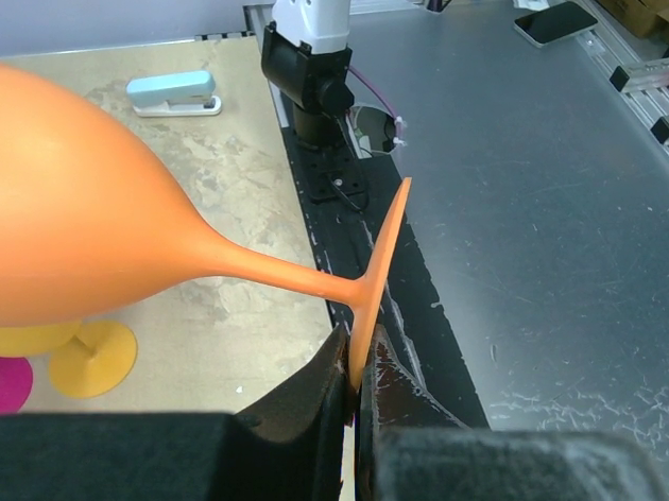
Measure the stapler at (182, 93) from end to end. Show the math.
True size ≈ 10.0 cm
Edges: (128, 95), (212, 92)
Apparent size = √((212 − 128)² + (95 − 92)²) = 84 px
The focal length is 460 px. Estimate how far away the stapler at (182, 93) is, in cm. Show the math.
Distance = focal length × true size / apparent size = 460 × 10.0 / 84 = 54.8 cm
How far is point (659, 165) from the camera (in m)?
0.622
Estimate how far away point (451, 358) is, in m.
0.446
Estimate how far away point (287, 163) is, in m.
0.563
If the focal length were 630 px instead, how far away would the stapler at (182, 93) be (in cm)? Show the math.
Distance = focal length × true size / apparent size = 630 × 10.0 / 84 = 75.0 cm
